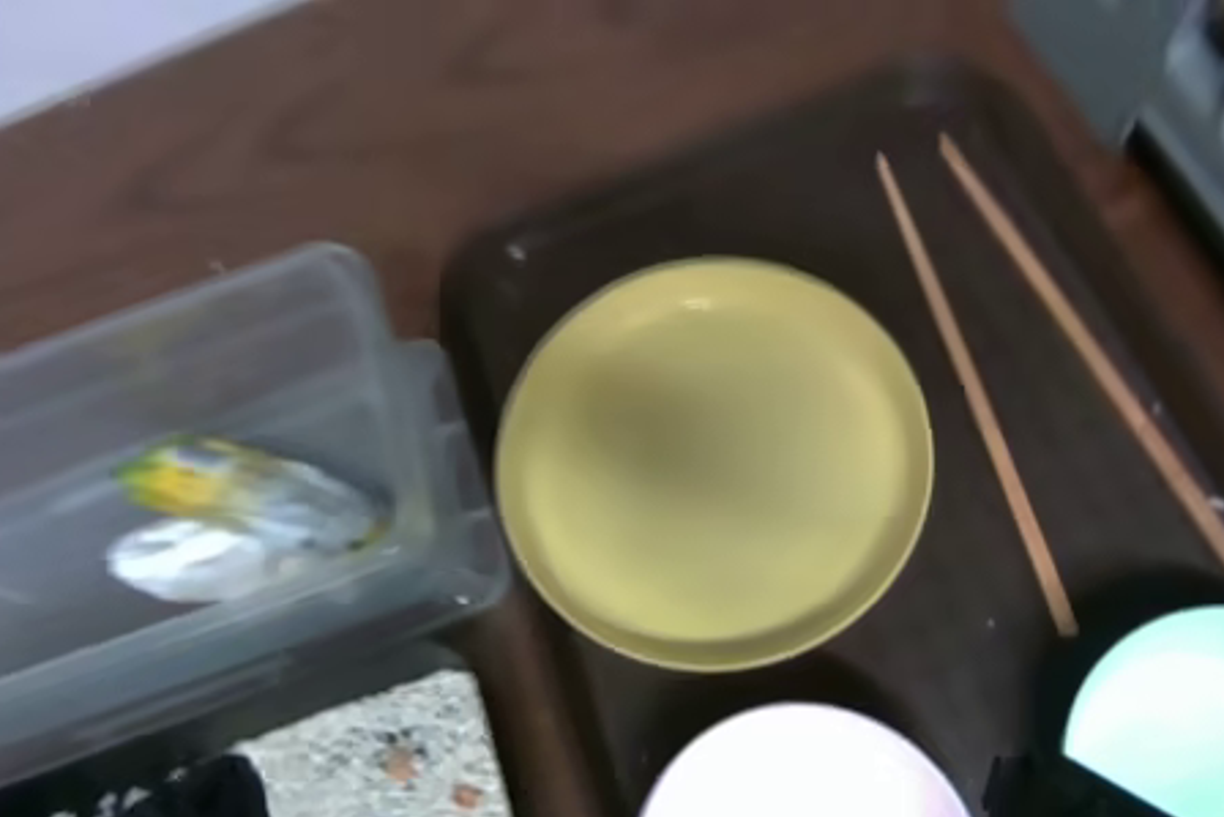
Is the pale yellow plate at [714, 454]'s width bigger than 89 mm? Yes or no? Yes
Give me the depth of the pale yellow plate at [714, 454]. Its depth is about 39.4 cm.
